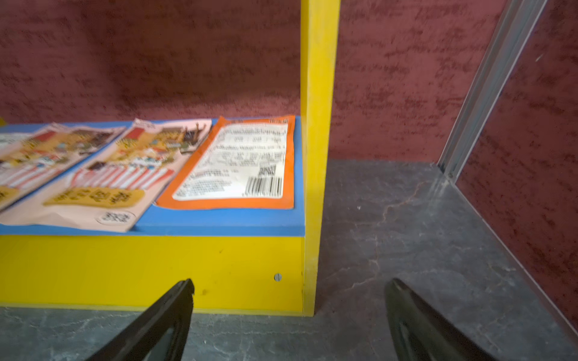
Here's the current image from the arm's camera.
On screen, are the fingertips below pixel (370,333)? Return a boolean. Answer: False.
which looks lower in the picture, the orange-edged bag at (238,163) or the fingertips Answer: In the picture, the fingertips appear lower than the orange-edged bag at (238,163).
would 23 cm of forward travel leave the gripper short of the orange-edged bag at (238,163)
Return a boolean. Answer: false
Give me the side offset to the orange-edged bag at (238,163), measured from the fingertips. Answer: Just about 4.9 cm left.
